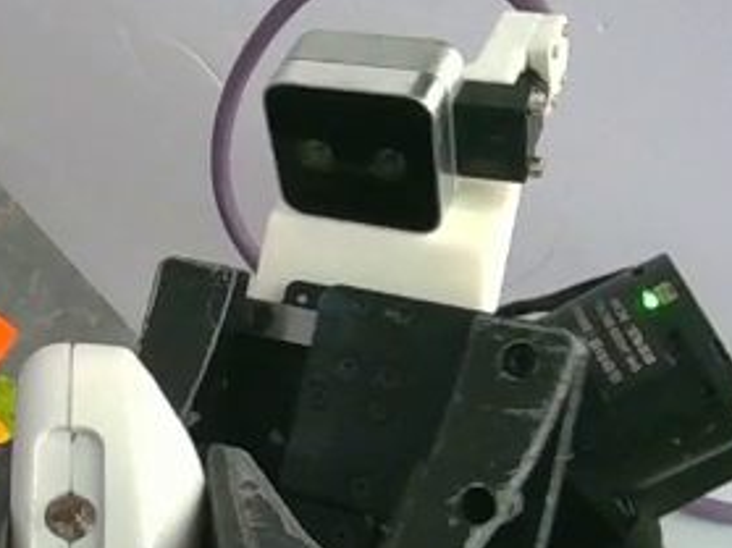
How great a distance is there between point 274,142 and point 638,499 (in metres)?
0.150

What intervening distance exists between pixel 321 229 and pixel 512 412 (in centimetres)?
7.6

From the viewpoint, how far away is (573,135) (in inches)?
29.73

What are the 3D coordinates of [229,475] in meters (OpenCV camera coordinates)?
(-0.015, 0.023, 0.127)

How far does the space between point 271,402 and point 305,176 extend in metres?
0.056

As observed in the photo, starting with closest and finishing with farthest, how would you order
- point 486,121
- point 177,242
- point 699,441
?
point 486,121 < point 699,441 < point 177,242

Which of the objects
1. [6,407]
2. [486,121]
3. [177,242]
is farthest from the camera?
[177,242]

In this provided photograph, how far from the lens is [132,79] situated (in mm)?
817

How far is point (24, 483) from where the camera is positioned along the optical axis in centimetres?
11.3

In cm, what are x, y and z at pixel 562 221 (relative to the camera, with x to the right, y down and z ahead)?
(12.1, -3.3, 76.9)

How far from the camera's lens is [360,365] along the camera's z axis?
0.265m

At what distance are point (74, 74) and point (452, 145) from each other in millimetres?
613

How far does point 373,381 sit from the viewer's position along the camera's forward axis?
26.3cm

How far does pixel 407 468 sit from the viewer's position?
0.256m

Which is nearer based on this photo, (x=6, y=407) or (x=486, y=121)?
(x=486, y=121)

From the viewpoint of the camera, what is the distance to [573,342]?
9.65 inches

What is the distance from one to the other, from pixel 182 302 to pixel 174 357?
0.014 m

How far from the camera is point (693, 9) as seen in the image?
72.4cm

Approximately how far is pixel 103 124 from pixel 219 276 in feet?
1.951

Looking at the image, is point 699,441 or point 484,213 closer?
point 484,213

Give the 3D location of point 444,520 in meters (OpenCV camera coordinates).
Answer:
(0.014, 0.048, 0.226)

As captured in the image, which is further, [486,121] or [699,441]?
[699,441]

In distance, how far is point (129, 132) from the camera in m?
0.827
